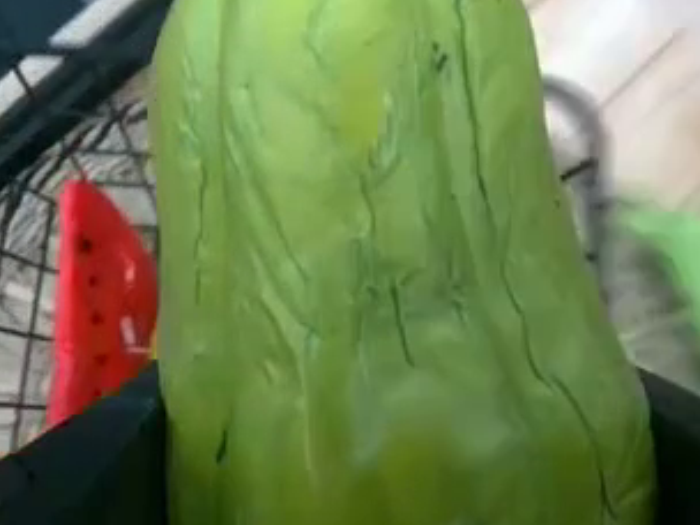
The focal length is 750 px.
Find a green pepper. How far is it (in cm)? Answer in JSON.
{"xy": [387, 282], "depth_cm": 7.4}
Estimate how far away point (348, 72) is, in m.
0.08
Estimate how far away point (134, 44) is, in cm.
37.3
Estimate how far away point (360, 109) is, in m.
0.07
